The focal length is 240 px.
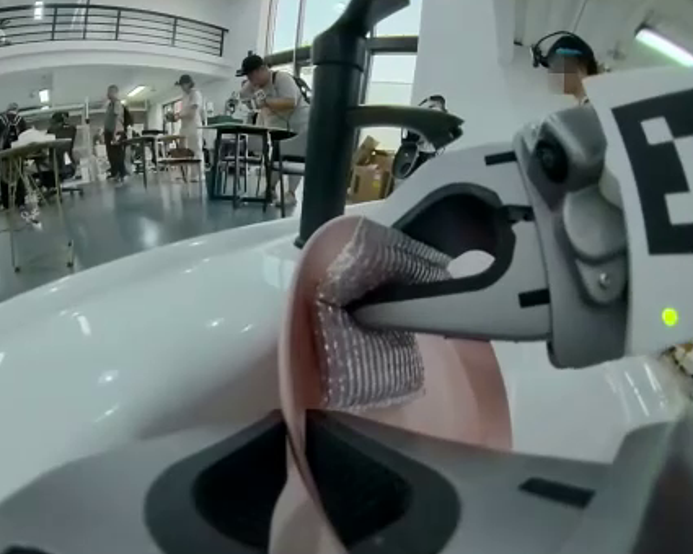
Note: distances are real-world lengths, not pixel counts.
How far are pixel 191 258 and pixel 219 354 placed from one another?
8.5 cm

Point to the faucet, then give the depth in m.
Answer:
(341, 119), 0.166 m

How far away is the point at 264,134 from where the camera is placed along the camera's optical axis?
1.967 metres

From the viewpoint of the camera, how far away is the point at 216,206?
2.076 meters

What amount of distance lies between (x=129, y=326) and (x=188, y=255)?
72mm

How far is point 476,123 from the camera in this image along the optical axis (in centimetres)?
299.0

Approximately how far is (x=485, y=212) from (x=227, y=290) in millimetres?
150

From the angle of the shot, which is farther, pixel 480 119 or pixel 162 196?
pixel 480 119

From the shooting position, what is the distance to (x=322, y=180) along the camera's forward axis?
7.35 inches

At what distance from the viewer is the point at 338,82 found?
154mm

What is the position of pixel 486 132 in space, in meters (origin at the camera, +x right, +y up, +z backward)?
(1.946, 1.930, -2.981)

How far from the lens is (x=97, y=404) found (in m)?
0.060

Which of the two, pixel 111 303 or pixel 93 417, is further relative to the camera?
pixel 111 303

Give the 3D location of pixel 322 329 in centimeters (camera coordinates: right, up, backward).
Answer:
(-1.2, -2.6, -11.9)

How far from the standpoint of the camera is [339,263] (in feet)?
0.398

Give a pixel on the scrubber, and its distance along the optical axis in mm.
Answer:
[369, 323], 129 mm

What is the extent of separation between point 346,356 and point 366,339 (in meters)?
0.016

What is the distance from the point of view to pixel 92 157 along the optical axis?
285.2 cm

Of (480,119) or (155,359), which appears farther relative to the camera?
(480,119)
